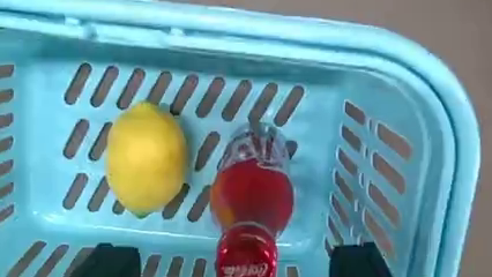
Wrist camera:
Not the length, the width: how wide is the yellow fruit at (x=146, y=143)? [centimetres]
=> 5.7
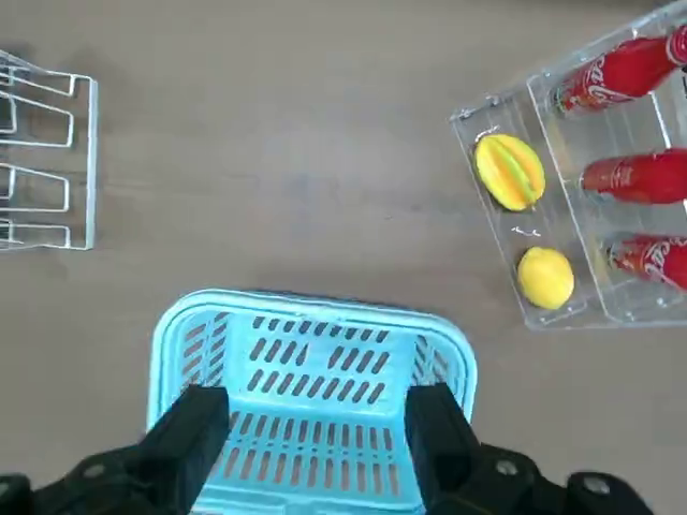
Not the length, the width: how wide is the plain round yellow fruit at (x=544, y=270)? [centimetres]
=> 6.5
